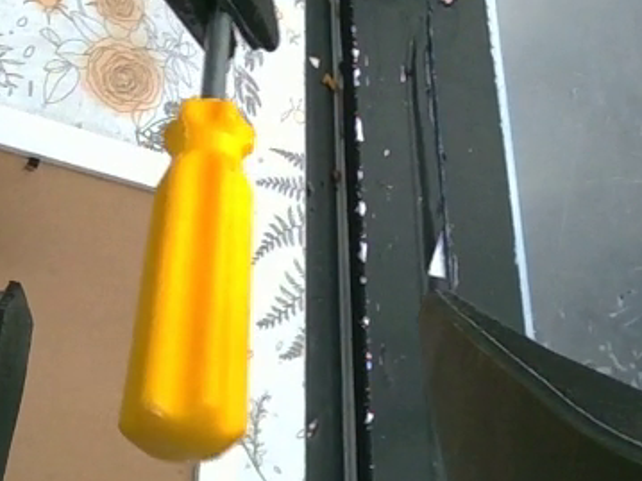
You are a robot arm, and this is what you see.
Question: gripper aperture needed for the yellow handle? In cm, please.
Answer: 1.6

